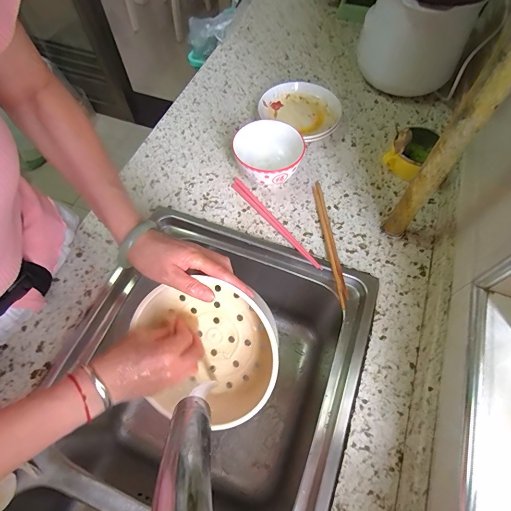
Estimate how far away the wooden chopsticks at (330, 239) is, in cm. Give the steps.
Edge pixels: (314, 184), (345, 309)
Actual size ≈ 21.6 cm
Size in the image = √((345 - 314)² + (309 - 184)²) = 129 px
Focal length ≈ 320 px
Depth = focal length × actual size / size in the image = 320 × 21.6 / 129 = 53.6 cm
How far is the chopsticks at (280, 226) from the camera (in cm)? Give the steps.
Edge pixels: (233, 181), (321, 269)
Actual size ≈ 21.7 cm
Size in the image = √((321 - 233)² + (269 - 181)²) = 124 px
Depth = focal length × actual size / size in the image = 320 × 21.7 / 124 = 56.0 cm
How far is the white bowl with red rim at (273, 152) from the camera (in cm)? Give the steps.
Edge pixels: (232, 150), (305, 150)
Actual size ≈ 13.3 cm
Size in the image = 305 - 232 = 73 px
Depth = focal length × actual size / size in the image = 320 × 13.3 / 73 = 58.3 cm
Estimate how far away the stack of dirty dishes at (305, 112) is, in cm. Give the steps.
Edge pixels: (267, 90), (337, 126)
Actual size ≈ 16.5 cm
Size in the image = √((337 - 267)² + (126 - 90)²) = 79 px
Depth = focal length × actual size / size in the image = 320 × 16.5 / 79 = 66.8 cm
